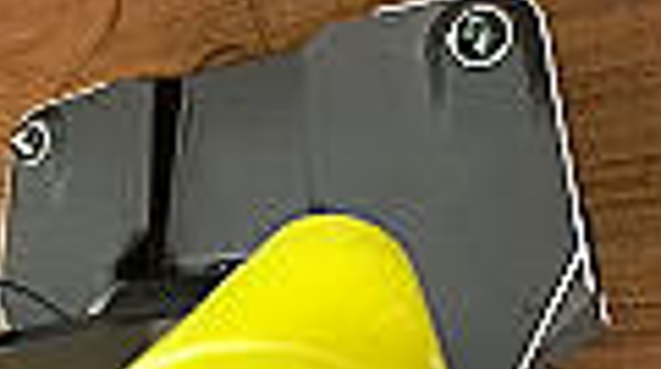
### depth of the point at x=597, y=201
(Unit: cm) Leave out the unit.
61.6

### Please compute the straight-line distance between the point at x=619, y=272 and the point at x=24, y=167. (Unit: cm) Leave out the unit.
75.3

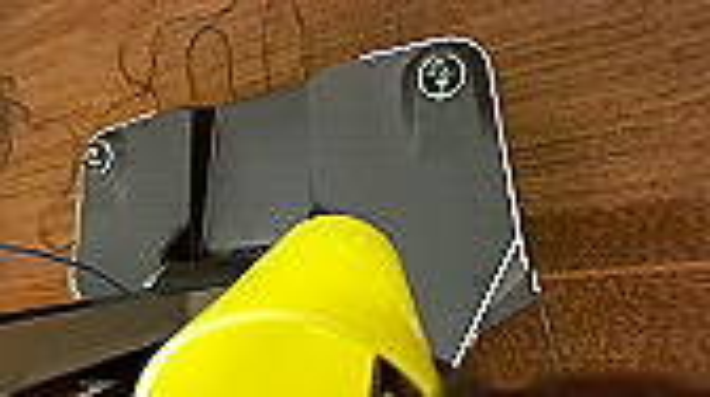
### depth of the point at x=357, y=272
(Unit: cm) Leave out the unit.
13.0

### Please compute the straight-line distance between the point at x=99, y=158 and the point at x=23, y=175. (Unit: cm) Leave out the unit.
73.6

